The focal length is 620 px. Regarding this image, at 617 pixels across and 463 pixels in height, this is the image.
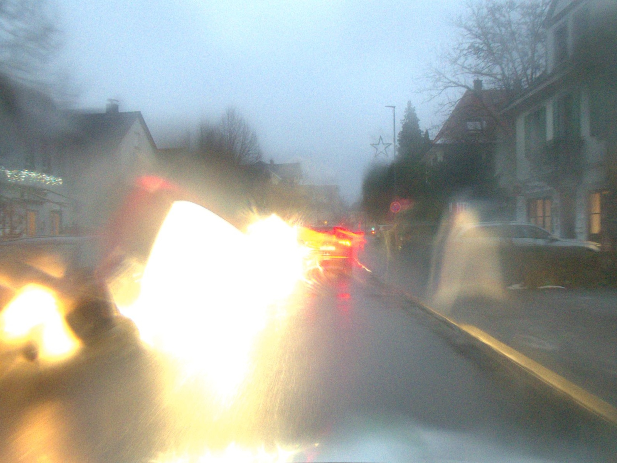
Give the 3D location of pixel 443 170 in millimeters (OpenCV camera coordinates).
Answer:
(7902, -3385, 36059)

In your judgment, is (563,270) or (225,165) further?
(225,165)

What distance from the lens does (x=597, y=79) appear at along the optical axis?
19.4 m

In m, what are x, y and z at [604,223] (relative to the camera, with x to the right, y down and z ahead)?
(7.67, -0.21, 15.82)

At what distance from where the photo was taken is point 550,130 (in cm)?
2327

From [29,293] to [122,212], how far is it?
147ft

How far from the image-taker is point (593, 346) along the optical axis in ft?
23.7

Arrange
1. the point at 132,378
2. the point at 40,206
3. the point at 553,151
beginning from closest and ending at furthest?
1. the point at 132,378
2. the point at 553,151
3. the point at 40,206

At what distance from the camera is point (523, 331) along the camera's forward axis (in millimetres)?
8417

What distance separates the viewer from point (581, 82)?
2047 centimetres

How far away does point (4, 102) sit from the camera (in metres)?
12.8

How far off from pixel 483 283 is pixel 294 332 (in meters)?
9.43

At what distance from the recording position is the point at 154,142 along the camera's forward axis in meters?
54.8

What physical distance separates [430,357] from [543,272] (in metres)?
8.01

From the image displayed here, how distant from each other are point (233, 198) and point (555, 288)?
120ft

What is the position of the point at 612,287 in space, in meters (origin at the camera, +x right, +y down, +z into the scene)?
(6.76, 1.19, 13.60)

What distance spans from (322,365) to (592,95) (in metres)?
16.5

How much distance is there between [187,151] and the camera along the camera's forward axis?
48353 millimetres

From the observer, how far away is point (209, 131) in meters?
47.9

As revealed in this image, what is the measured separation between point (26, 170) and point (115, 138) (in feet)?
55.6

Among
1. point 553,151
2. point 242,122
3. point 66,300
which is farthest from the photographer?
point 242,122

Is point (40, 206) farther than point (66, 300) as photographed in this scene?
Yes
